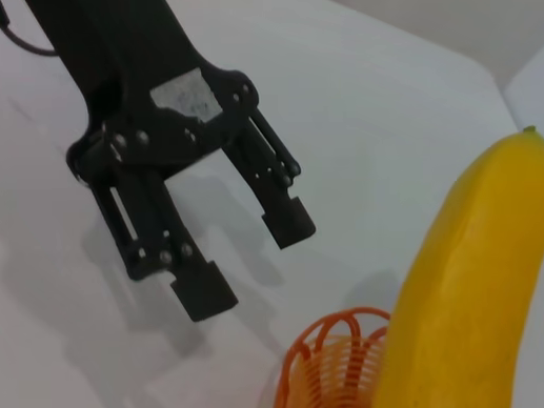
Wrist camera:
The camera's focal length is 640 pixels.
Q: Find the real distance, not the image one, between the spot at pixel (349, 164) and the basket at (325, 388). In m, please. Number only.
A: 0.170
Q: Estimate the distance from the camera to the basket at (325, 388). In m, please. Number only.
A: 0.294
Q: Find the depth of the spot at pixel (190, 140). In m, please. Number only.
A: 0.243
Q: What's the depth to the spot at pixel (146, 353)? In m, please. Number only.
A: 0.273
Q: What's the range from the camera to the spot at pixel (542, 101)? In m, please. Number only.
A: 0.570
Q: How distant is the spot at pixel (146, 353) from the spot at pixel (542, 101)? In m, please. Number only.
A: 0.448
Q: The spot at pixel (364, 386) or the spot at pixel (255, 26): which one is farther away from the camera?
A: spot at pixel (255, 26)
Q: How far back from the lens is the spot at pixel (274, 388)? In m, please. Number only.
A: 0.292
